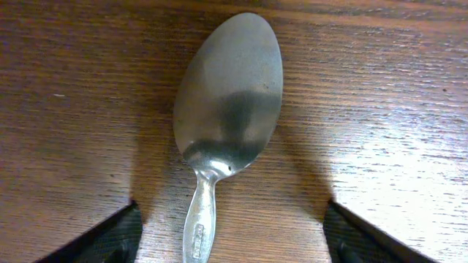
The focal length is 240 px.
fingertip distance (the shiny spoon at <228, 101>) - 52 mm
